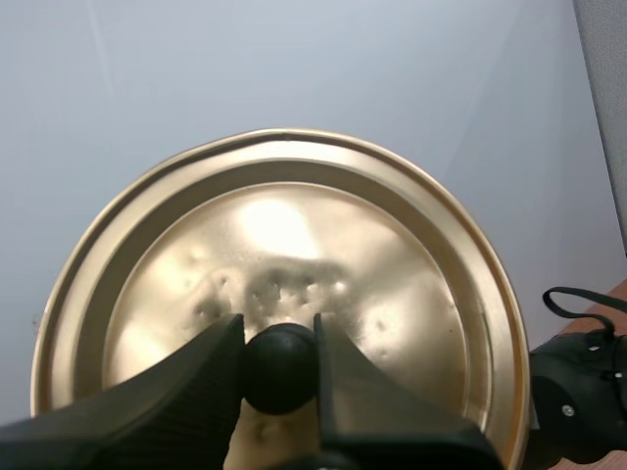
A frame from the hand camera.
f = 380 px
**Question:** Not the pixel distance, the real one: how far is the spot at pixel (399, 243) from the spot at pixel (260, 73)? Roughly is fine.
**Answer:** 35 cm

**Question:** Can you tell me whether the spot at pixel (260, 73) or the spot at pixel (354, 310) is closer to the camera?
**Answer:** The spot at pixel (354, 310)

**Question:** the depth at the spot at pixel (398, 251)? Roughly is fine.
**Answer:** 15 cm

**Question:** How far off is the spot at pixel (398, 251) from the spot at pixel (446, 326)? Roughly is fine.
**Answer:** 3 cm

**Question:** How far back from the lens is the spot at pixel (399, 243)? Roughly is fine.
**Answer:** 15 cm

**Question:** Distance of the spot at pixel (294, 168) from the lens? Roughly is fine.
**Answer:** 15 cm

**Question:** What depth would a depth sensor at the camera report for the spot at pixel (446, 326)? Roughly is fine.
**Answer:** 14 cm

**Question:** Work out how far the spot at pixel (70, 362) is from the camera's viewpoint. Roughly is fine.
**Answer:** 13 cm

